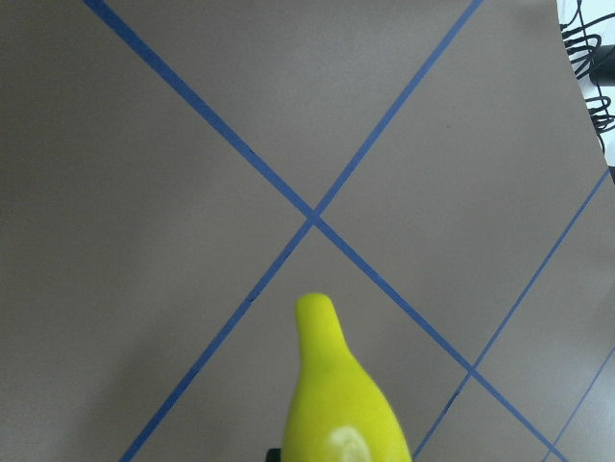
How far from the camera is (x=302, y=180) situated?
16.96 inches

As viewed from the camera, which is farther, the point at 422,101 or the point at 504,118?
the point at 504,118

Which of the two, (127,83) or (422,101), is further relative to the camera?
(422,101)

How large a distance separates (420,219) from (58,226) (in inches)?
14.74

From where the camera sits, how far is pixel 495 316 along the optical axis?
662mm

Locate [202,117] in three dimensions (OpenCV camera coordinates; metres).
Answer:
(-0.086, -0.094, 0.366)

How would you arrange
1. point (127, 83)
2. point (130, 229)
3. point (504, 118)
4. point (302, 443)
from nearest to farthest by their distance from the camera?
point (302, 443) → point (127, 83) → point (130, 229) → point (504, 118)

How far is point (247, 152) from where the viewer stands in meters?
0.395

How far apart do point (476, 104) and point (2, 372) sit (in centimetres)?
53.6

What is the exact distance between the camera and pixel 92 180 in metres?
0.337

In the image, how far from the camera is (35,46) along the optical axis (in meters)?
0.298

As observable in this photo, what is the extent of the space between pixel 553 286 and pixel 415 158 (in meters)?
0.399

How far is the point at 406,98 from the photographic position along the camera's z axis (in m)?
0.470

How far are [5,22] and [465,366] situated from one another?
657 millimetres

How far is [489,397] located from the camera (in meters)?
0.715

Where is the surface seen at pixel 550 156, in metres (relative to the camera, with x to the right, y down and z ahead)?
(0.341, -0.107, 0.627)

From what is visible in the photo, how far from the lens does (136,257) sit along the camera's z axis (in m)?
0.369

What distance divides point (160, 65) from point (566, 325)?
77.8 centimetres

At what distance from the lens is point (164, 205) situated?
37.0 cm

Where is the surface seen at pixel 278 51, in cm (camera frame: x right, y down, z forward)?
(-2.5, -15.6, 38.5)

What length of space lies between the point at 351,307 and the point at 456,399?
0.289 metres

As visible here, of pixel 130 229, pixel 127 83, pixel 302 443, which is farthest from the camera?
pixel 130 229

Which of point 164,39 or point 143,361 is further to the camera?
point 143,361
